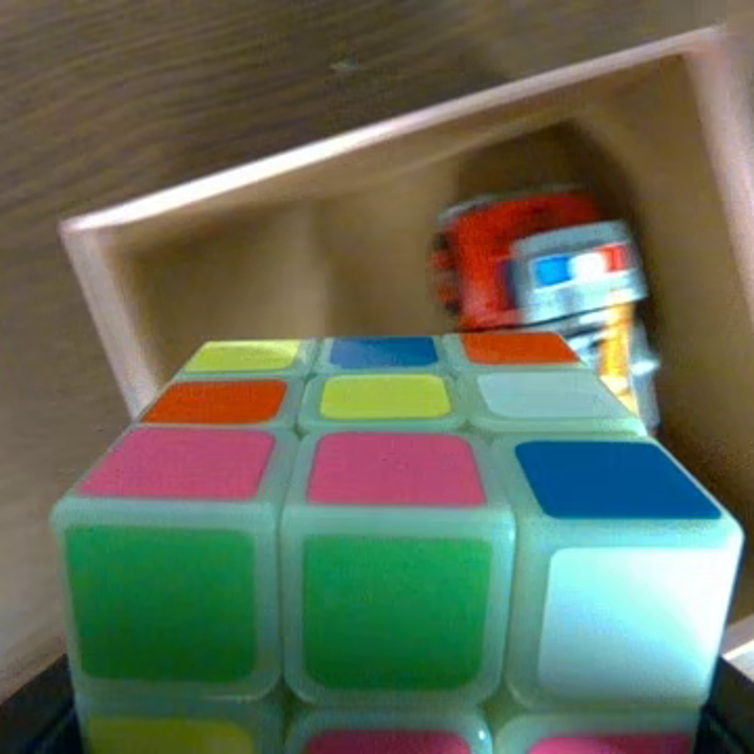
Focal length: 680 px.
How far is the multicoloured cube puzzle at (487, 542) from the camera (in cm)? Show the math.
True size ≈ 5.5 cm
Endpoints: (64, 556), (740, 535)
Apparent size = √((740 − 64)² + (556 − 535)²) = 676 px
Distance from the camera = focal length × true size ÷ apparent size = 680 × 5.5 ÷ 676 = 5.5 cm
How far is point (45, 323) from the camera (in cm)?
25.8
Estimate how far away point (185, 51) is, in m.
0.260
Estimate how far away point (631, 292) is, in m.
0.225
